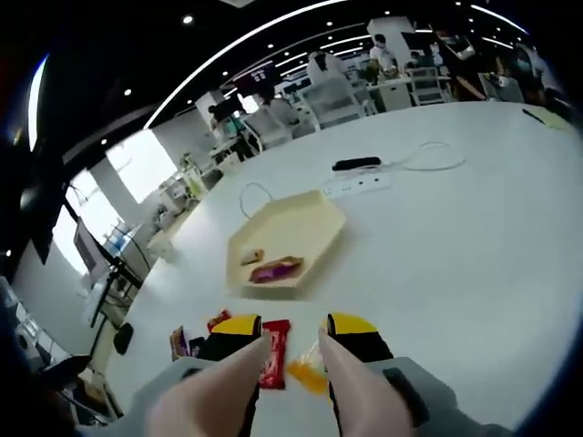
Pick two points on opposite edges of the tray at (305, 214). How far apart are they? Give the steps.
Real span ≈ 22.0 cm
Edge pixels: (234, 295), (330, 199)
Apparent span = √((330 - 234)² + (295 - 199)²) = 136 px
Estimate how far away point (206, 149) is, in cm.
523.3
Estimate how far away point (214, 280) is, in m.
0.331
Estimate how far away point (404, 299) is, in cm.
16.6
